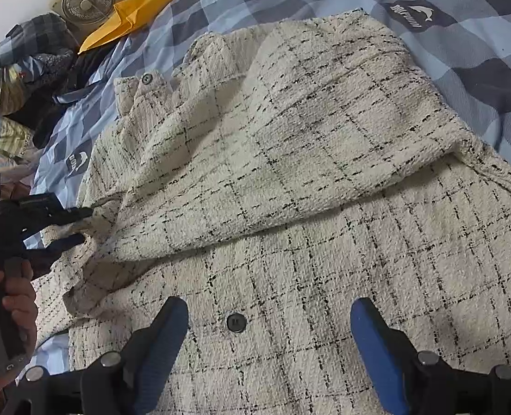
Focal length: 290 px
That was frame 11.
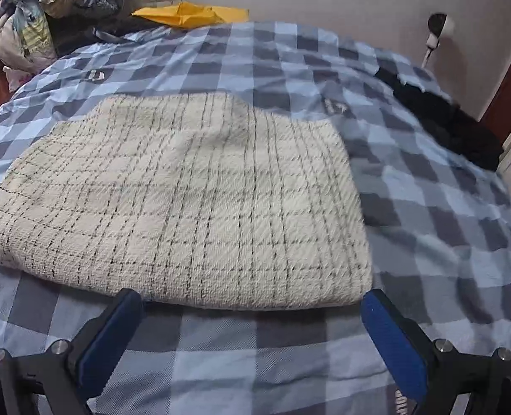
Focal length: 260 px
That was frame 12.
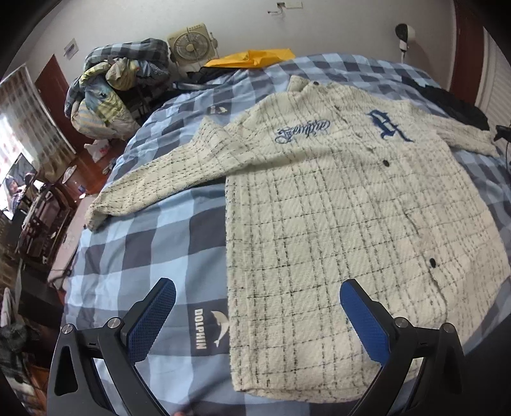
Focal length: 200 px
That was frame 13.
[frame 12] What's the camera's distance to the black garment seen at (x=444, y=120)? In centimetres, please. From the lens, the black garment seen at (x=444, y=120) is about 51.8cm away.
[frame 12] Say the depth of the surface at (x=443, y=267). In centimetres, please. The surface at (x=443, y=267) is at a depth of 29.2cm.
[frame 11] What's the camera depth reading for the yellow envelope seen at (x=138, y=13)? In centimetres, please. The camera is separated from the yellow envelope seen at (x=138, y=13) by 55.8cm.
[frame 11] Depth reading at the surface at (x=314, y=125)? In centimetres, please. The surface at (x=314, y=125) sits 21.6cm from the camera.
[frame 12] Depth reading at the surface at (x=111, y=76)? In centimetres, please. The range from the camera to the surface at (x=111, y=76) is 52.1cm.
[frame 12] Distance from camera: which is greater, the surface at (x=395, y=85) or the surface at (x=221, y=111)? Between the surface at (x=395, y=85) and the surface at (x=221, y=111), the object deeper in the scene is the surface at (x=395, y=85).
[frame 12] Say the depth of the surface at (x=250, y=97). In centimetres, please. The distance between the lens and the surface at (x=250, y=97) is 48.1cm.
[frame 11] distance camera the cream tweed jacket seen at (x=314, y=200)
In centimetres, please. The photo places the cream tweed jacket seen at (x=314, y=200) at a depth of 19.0cm.
